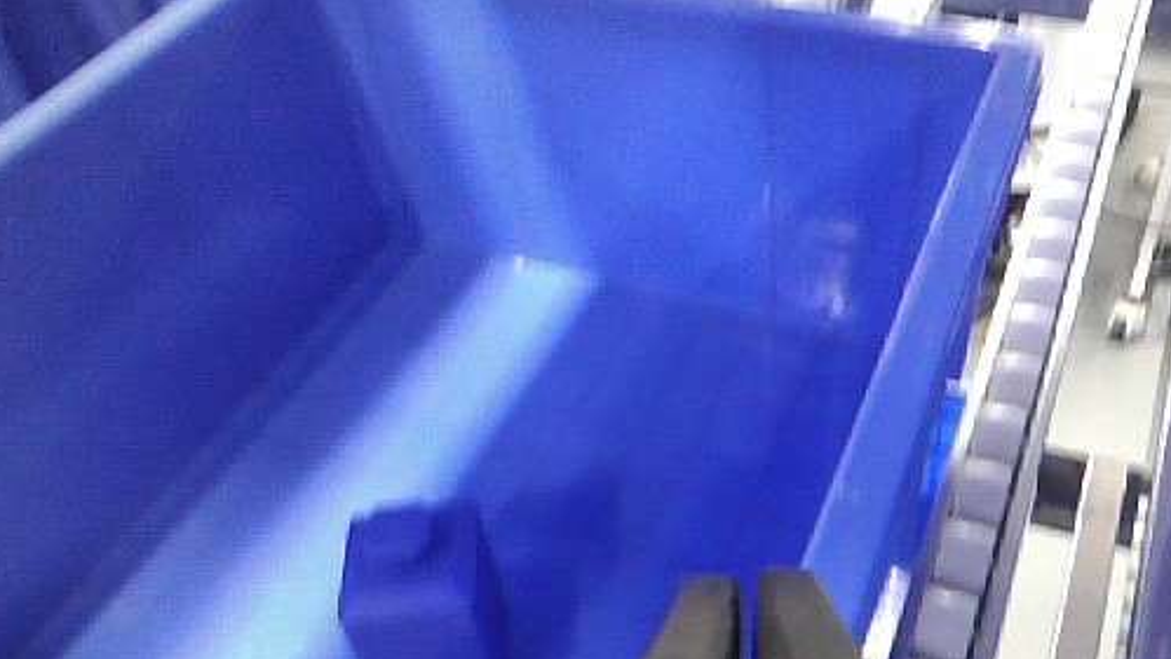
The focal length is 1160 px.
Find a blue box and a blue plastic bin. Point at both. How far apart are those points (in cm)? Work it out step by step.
Blue box: at (418, 596), depth ≈ 39.5 cm
Blue plastic bin: at (601, 256), depth ≈ 60.4 cm
Difference across the image ≈ 14.1 cm
Depth difference = 60.4 − 39.5 = 20.9 cm
Straight-line distance = √(difference across the image² + depth difference²) = √(14.1² + 20.9²) = 25.2 cm
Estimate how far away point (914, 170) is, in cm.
50.3
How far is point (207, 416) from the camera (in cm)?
53.3
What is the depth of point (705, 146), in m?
0.535
